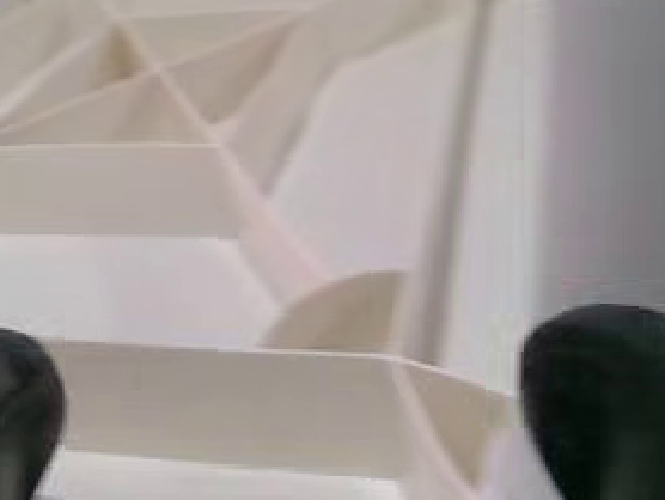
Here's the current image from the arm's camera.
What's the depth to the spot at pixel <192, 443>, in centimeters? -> That's 17.6 centimeters.
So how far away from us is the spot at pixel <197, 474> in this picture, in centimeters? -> Its depth is about 17.3 centimeters.
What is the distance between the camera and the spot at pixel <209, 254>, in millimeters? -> I'd say 295 millimeters.
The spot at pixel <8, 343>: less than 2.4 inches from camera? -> no
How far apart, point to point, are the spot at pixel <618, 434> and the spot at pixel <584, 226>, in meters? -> ~0.032 meters
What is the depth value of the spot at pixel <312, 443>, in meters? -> About 0.172 meters from the camera.
